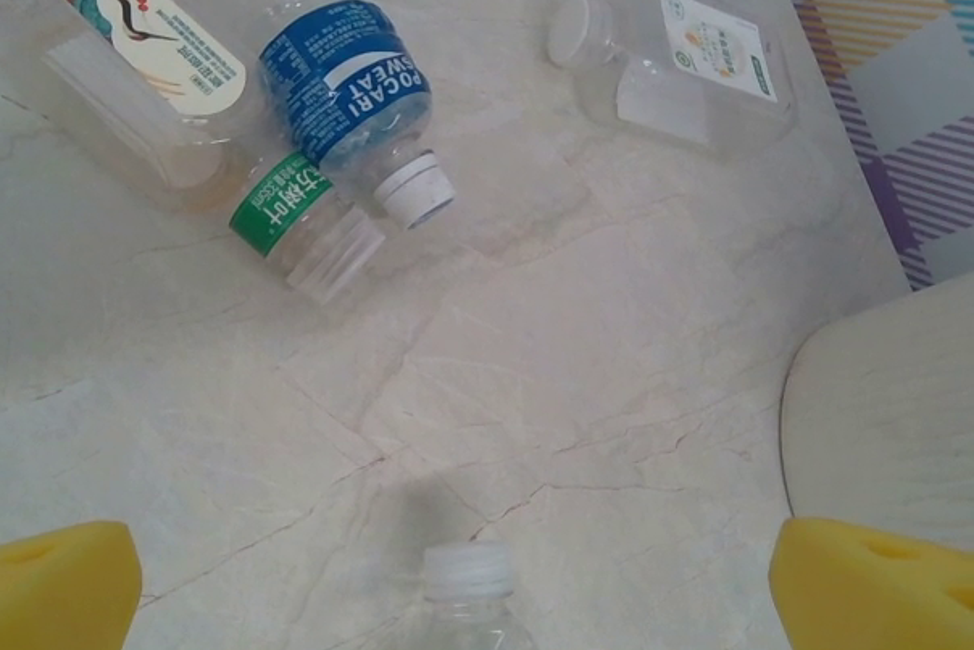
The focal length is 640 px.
> If you want to line up with the flat white-labelled bottle at (674, 63), is it a left or a right move?
Right, that's it.
> What distance along the pointing axis separates the jaws from the Pocari Sweat bottle at (353, 87) (millimetres)?
Roughly 196 millimeters.
> From the jaws, how far left or right is the white-capped bottle at (466, 618) (millimetres)?
7 millimeters right.
> Fingertips to the green-banded bottle at (289, 207), what's the distance (millimetres)?
Around 166 millimeters to the green-banded bottle at (289, 207).
> how to center the jaws on the bird-printed bottle at (126, 39)? left or right, up or down, how much
Use millimetres.
Roughly 107 millimeters left and 63 millimeters up.
> sideways and vertical correction to aim the gripper at the Pocari Sweat bottle at (353, 87) (millimetres)?
The move is 38 millimeters left and 43 millimeters up.
